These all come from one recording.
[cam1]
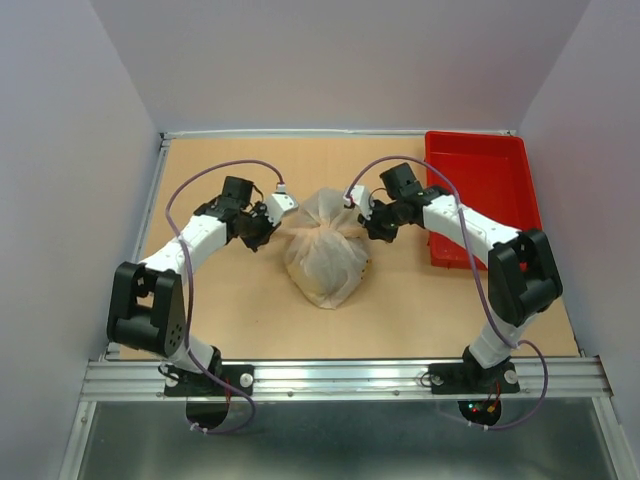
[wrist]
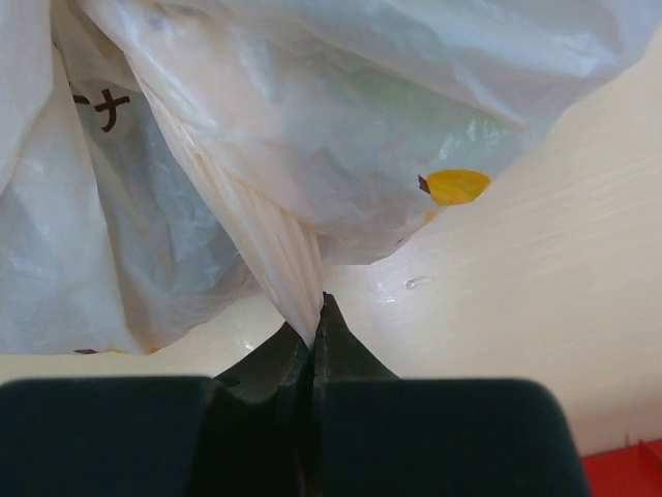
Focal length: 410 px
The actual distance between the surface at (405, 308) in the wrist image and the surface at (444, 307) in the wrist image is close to 22 mm.
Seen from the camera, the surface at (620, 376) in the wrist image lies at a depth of 256 mm.
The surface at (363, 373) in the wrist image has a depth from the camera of 80 mm.
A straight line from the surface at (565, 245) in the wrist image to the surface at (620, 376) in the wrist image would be 102 mm long.
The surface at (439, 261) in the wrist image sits 222 mm from the camera.
